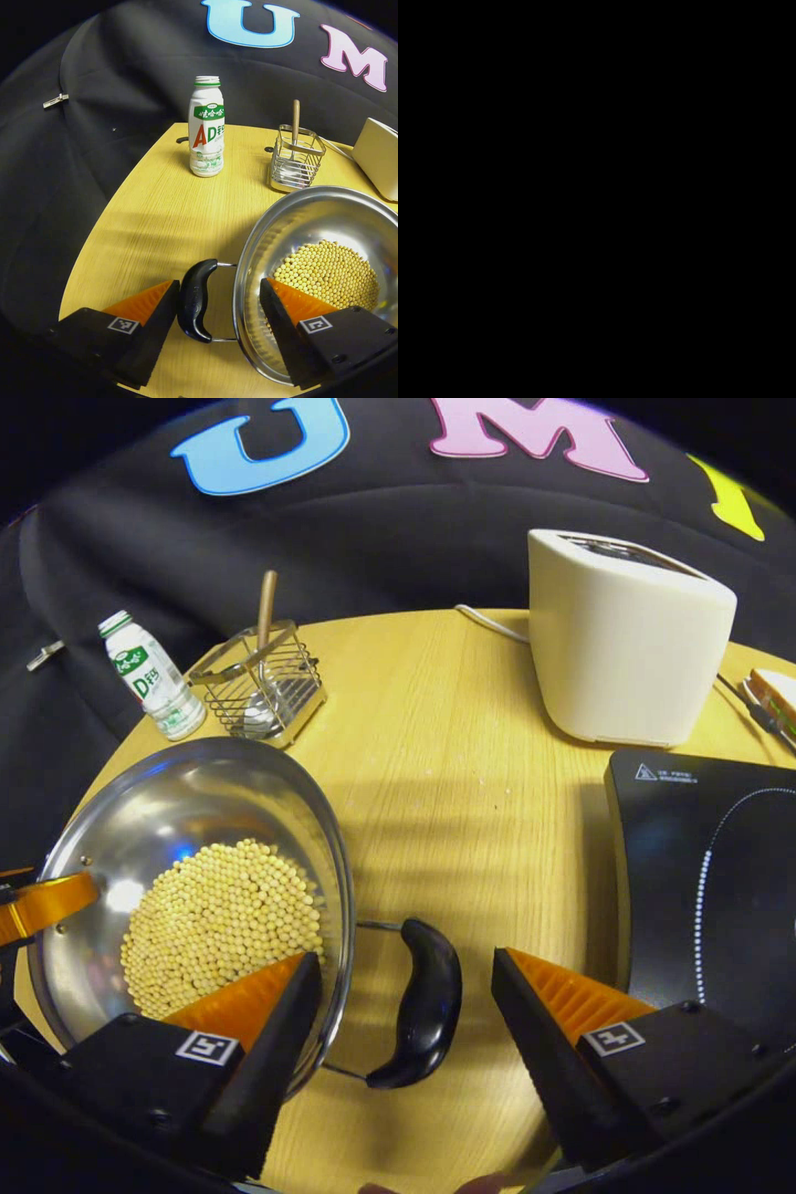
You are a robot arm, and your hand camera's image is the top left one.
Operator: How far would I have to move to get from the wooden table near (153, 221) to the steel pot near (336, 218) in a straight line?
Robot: 25.6 centimeters
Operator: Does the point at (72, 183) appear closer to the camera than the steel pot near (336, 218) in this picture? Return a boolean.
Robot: False
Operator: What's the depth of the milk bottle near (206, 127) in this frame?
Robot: 25.2 centimeters
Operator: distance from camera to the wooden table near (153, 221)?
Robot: 24.6 centimeters
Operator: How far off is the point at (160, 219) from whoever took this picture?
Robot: 24.7 centimeters
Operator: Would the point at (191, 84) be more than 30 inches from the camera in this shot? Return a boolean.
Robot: False
